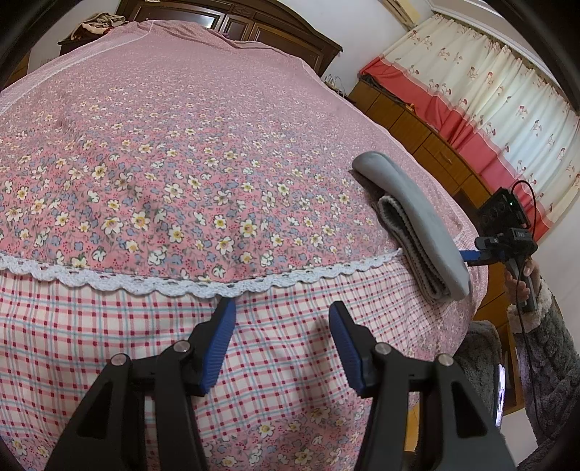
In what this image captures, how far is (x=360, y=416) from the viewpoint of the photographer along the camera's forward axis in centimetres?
11.6

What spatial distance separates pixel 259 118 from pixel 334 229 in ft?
0.689

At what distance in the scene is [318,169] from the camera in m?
0.265

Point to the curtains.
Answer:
(489,90)

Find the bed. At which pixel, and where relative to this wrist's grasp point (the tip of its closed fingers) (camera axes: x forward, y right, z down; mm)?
[181,151], offset (47, -91, -124)

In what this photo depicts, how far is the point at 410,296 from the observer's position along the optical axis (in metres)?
0.216

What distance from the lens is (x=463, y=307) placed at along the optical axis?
27.7cm

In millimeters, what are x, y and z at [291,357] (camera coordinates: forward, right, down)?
(124, 7, 66)

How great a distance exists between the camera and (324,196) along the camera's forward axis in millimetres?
235

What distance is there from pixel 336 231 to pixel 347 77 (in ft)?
9.678

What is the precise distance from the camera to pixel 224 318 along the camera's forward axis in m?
0.099

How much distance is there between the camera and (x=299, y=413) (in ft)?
0.339

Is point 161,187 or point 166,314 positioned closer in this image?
point 166,314

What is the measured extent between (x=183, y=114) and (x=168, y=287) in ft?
0.732

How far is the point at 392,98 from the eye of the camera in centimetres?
186.2

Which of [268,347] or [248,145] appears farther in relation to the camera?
[248,145]

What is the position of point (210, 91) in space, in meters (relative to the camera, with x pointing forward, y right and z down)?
(0.295, -0.118, -0.268)

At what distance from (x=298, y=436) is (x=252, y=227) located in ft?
0.481

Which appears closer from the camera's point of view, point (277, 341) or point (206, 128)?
point (277, 341)

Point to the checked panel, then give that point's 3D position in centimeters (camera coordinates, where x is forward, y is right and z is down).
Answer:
(109,344), at (8.0, -8.6, 4.9)
